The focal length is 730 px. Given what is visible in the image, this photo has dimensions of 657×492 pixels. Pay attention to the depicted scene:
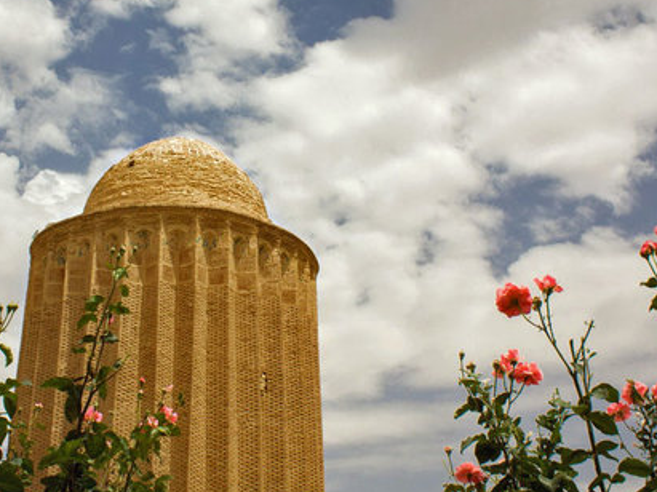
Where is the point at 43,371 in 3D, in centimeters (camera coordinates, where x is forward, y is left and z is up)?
(1171, 465, -206)

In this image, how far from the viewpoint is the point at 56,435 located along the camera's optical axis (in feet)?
35.4

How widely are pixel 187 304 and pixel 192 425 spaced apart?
197 centimetres

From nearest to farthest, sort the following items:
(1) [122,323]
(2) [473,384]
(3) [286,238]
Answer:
1. (2) [473,384]
2. (1) [122,323]
3. (3) [286,238]

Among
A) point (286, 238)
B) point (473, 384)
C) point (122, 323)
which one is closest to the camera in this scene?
point (473, 384)

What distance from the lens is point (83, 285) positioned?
12064 millimetres

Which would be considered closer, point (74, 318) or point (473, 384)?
point (473, 384)

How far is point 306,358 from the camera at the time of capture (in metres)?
12.9

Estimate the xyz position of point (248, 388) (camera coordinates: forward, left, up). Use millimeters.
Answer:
(11765, 1291, -2303)

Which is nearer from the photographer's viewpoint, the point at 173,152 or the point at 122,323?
the point at 122,323

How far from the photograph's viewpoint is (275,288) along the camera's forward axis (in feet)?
41.7

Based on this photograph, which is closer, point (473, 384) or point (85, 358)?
point (473, 384)

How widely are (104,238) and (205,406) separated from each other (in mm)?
3360

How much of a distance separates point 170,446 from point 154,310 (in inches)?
83.8

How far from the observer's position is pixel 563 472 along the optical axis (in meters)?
3.32

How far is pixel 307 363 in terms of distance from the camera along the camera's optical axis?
1293 centimetres

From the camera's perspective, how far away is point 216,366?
38.2 feet

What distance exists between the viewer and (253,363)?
39.2 ft

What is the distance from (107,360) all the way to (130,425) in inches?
43.1

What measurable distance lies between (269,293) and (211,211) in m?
1.72

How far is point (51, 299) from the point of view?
12.2m

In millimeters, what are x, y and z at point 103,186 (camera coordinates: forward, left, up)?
(13742, 4303, 1143)

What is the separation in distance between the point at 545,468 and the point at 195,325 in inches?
346
